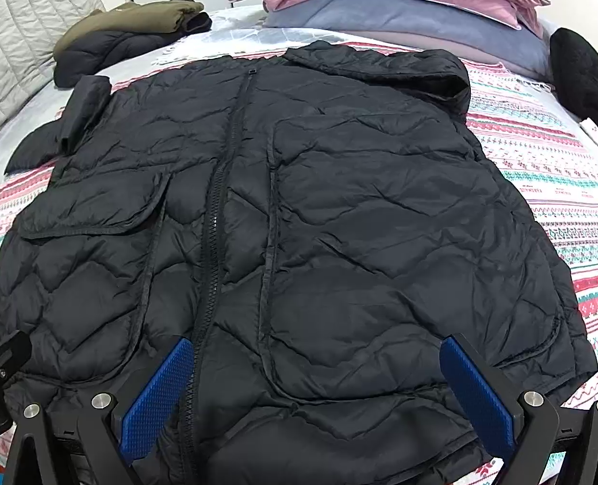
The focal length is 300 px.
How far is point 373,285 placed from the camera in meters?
0.174

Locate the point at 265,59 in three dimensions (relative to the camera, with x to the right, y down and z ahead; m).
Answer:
(-0.064, -0.320, 0.447)

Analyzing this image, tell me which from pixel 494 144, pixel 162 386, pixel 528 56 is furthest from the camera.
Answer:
pixel 528 56

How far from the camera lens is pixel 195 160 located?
0.888 ft

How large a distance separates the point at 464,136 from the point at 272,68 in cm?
30.8

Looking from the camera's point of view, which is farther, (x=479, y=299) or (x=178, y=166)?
(x=178, y=166)

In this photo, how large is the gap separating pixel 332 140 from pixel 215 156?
0.116 metres

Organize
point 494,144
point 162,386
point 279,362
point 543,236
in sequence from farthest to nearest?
point 494,144
point 543,236
point 279,362
point 162,386

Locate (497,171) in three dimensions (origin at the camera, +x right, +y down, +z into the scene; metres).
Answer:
(0.207, -0.076, 0.254)

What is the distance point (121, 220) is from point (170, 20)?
84.6 cm

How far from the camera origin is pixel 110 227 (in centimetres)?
20.8

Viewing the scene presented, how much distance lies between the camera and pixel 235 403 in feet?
0.440

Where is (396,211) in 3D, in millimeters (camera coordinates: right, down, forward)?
(71, -23, 209)

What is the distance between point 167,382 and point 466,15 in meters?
0.854

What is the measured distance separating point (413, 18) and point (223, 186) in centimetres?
65.7

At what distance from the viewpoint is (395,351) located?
148mm

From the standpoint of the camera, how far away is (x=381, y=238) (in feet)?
0.637

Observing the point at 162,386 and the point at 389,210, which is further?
the point at 389,210

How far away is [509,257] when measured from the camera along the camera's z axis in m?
0.179

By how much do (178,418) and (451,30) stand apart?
0.846 m

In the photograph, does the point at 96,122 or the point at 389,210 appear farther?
the point at 96,122

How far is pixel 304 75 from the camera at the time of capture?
385 millimetres

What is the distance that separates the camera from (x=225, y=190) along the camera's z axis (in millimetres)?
238
